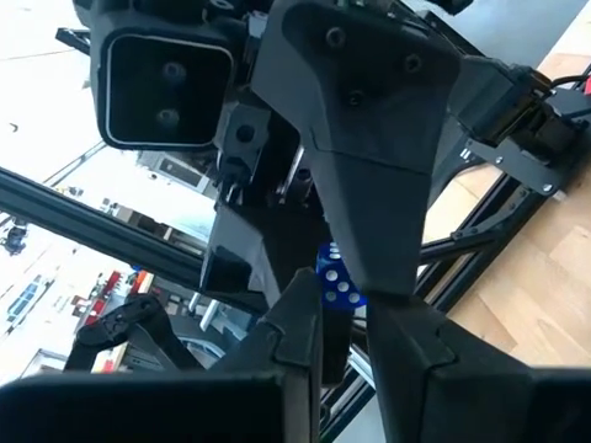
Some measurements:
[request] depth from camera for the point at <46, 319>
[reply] About 4.025 m
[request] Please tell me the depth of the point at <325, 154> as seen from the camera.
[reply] About 0.111 m
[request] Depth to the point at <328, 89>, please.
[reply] About 0.107 m
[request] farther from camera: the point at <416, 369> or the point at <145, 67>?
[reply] The point at <145, 67>
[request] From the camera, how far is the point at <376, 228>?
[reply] About 0.101 m
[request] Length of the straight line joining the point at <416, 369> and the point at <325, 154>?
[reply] About 0.065 m
